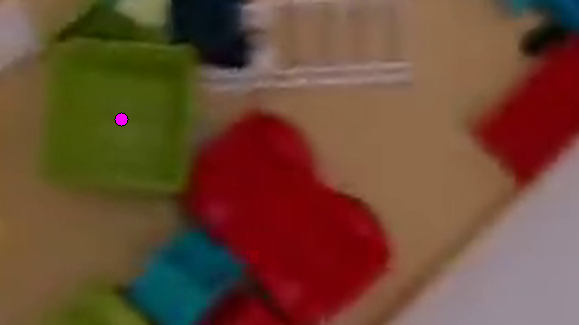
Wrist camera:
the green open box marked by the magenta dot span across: 0.06 meters
